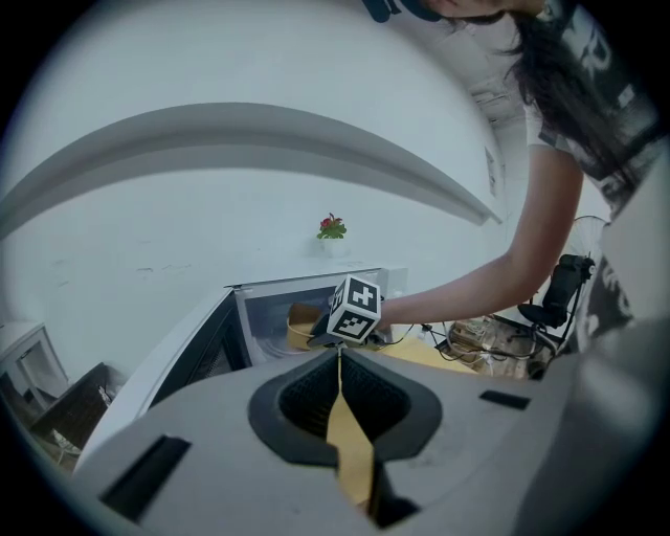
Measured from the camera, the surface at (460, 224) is 118.9 centimeters away.
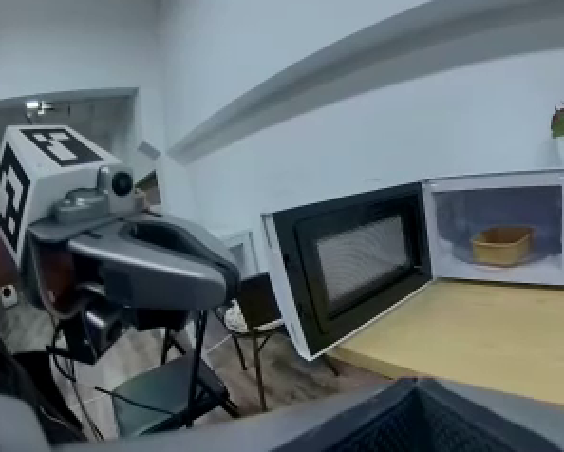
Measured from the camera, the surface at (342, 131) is 118.4 centimeters away.
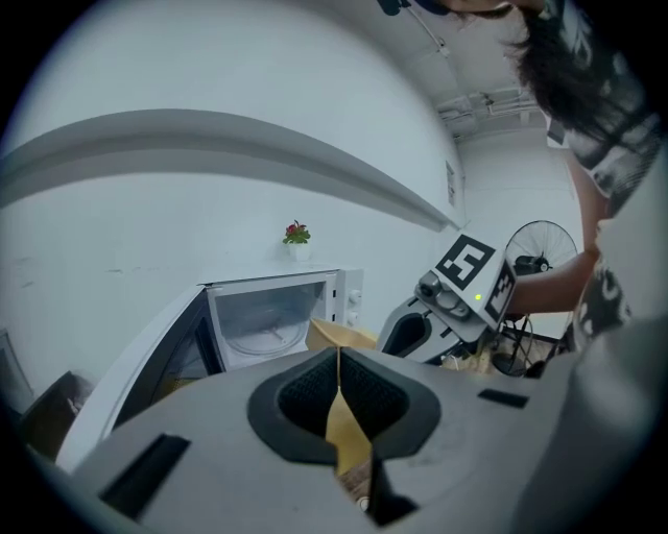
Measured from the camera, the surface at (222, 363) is 26.5 centimeters away.
